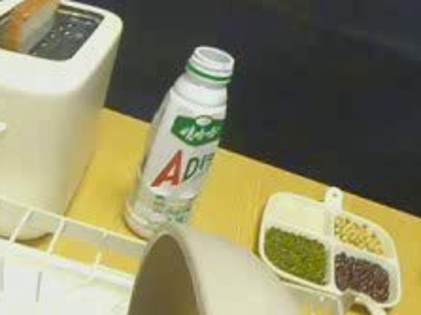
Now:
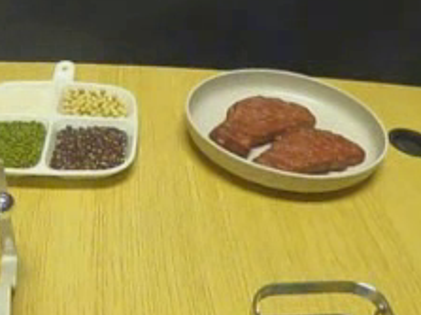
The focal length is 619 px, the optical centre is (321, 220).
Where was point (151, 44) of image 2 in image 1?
[381, 180]
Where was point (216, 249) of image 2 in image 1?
out of view
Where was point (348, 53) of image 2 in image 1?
out of view
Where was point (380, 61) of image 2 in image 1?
out of view
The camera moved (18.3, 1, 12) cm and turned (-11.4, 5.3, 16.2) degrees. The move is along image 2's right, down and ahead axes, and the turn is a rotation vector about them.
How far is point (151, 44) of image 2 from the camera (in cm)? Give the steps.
Same point in image 1: (381, 180)
Lens distortion: too large to triangulate
Estimated depth ≈ 83.0 cm
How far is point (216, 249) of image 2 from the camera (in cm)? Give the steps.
Same point in image 1: out of view, so can't triangulate
Estimated depth ≈ 46.8 cm
